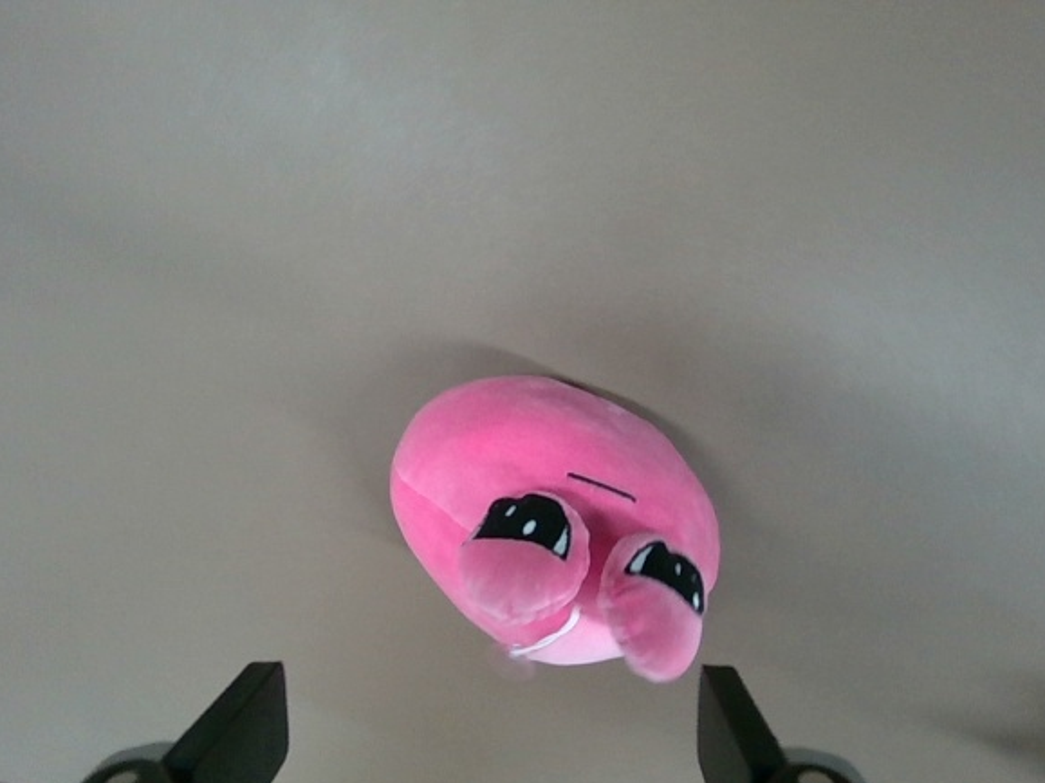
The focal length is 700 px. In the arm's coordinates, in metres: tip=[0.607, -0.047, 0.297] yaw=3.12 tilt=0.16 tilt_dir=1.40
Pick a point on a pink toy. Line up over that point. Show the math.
Pink toy: pixel (549, 509)
Going straight down, the gripper lands at: (520, 504)
Gap right in the picture ~ 0.012 m
Gap up in the picture ~ -0.002 m
Picture right, in the arm's axes = (cos(yaw), sin(yaw)) = (cos(3.12), sin(3.12)) = (-1.000, 0.022)
Picture up, in the arm's axes = (-sin(yaw), cos(yaw)) = (-0.022, -1.000)
Move = gap right * picture right + gap up * picture up = 0.012 * (-1.000, 0.022) + (-0.002) * (-0.022, -1.000) = (-0.012, 0.002) m
New position = tip + move = (0.607, -0.047) + (-0.012, 0.002) = (0.595, -0.045) m
Length of the move = sqrt((-0.012)**2 + 0.002**2) = 0.012 m
Lined up to begin with (within 0.02 m)? 0.012 < 0.02, so yes
